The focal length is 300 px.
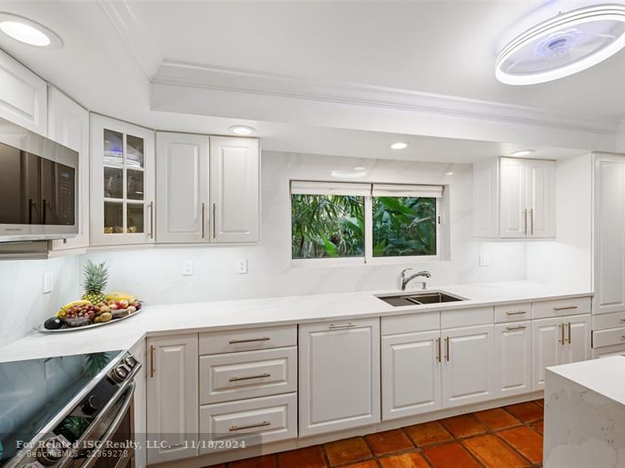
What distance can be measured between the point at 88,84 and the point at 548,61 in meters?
2.18

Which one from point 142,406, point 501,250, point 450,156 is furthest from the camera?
point 501,250

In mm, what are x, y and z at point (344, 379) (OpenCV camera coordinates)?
(214, 977, 2012)

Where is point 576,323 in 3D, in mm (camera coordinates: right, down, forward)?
(2245, 762, 2510)

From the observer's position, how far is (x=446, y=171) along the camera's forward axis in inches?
115

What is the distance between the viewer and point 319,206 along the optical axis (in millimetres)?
2780

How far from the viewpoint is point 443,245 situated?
9.92 feet

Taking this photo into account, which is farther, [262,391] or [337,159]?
[337,159]

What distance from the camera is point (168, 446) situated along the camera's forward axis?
1.75 metres

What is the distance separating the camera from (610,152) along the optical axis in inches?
100

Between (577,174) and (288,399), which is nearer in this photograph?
(288,399)

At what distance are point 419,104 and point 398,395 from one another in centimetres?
202

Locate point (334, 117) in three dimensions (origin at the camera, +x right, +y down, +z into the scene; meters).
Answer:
(0.14, -0.75, 1.92)

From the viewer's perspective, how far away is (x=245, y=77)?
1.73 metres

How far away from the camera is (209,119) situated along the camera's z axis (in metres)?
1.81

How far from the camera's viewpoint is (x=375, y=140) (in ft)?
7.09

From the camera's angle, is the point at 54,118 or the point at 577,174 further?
the point at 577,174

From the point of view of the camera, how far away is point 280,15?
51.0 inches

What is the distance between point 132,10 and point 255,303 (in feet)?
6.01

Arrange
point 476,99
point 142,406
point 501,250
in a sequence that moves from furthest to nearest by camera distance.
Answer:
point 501,250, point 476,99, point 142,406

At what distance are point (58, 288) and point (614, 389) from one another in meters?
2.80

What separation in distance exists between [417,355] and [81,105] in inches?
101

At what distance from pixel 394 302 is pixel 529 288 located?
134 centimetres
